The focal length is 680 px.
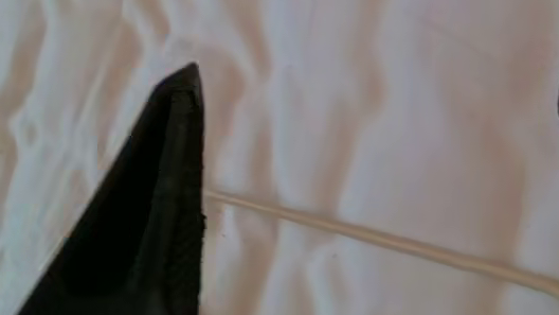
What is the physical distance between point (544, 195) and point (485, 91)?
0.127ft

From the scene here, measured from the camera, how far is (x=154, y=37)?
314mm

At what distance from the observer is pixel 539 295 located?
196 millimetres

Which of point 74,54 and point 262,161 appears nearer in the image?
point 262,161

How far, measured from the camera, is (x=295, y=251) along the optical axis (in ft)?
0.825

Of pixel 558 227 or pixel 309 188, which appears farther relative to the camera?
pixel 309 188

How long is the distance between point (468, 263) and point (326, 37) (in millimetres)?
100

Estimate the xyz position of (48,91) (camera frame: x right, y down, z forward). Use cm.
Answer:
(-11.5, -3.3, 35.1)

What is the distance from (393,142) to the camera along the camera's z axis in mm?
233

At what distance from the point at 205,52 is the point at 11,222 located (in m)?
0.139

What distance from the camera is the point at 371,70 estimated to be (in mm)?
243

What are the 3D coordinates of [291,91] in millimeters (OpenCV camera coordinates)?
(6, -26, 263)

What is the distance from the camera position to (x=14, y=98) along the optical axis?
0.366 metres

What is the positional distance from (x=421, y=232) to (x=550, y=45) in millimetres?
72

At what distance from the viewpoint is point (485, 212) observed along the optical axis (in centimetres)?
21.0

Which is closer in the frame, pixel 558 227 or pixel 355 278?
pixel 558 227

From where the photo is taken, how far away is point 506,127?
8.23 inches

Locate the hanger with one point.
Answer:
(398, 244)
